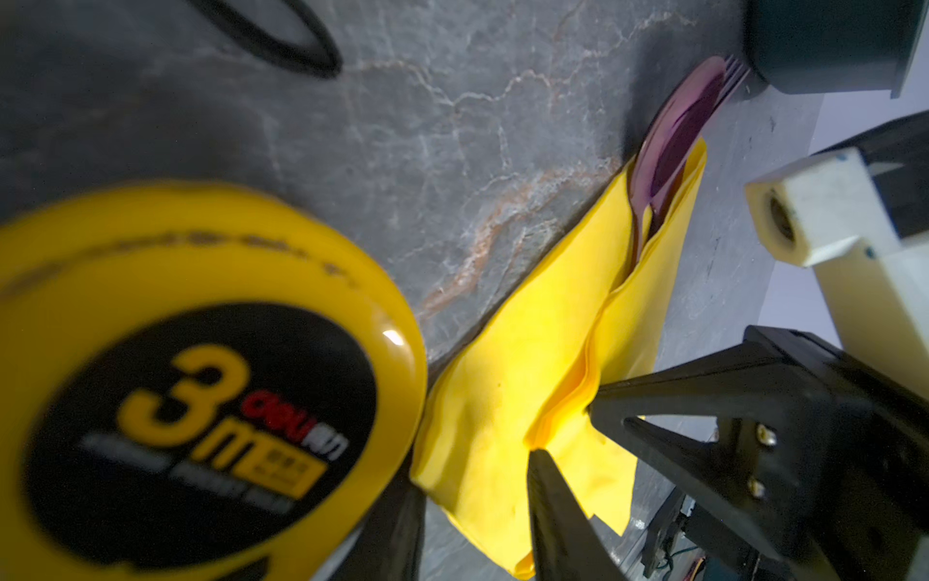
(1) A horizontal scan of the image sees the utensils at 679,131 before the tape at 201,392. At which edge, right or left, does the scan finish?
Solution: Left
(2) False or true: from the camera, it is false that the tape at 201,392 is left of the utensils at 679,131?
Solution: False
